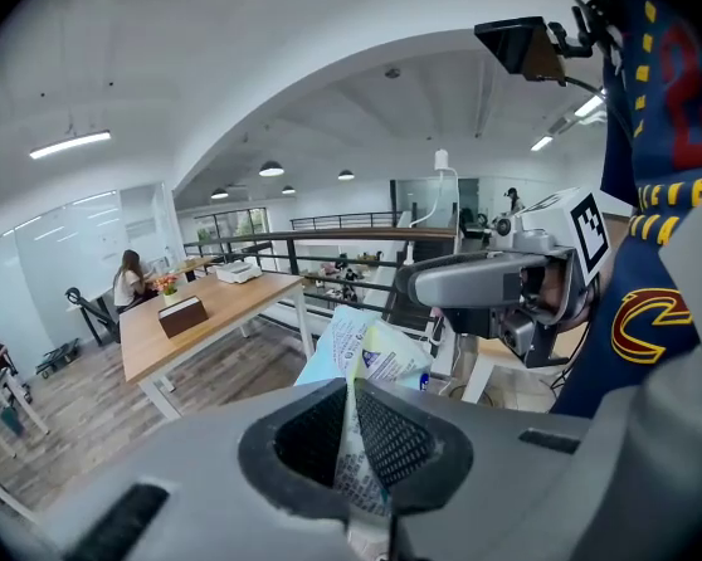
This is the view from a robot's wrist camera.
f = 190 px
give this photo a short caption robot gripper at work in a bright loft office
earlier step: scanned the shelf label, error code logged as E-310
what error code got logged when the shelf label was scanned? the error code logged was E-310.
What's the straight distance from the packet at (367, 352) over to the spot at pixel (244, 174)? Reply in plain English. 21.9 feet or so.
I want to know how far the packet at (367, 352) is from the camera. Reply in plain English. 0.4 feet.
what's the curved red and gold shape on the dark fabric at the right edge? a letter c logo
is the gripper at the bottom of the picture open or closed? it's mostly closed, pinching a light-coloured packet between its jaws.
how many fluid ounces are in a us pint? there are 16 fluid ounces in a us pint.
